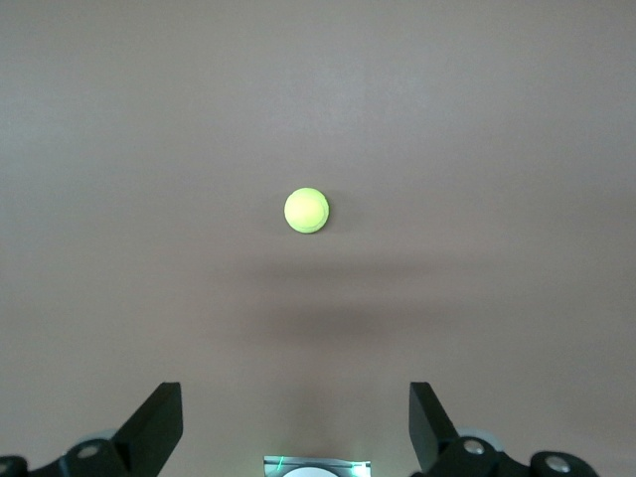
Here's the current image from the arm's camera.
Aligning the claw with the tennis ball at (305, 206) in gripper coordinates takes 1 cm to the left and 8 cm up.
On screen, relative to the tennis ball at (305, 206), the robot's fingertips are lower.
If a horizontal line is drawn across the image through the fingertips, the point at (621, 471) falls below it.
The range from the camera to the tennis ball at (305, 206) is 55 cm.
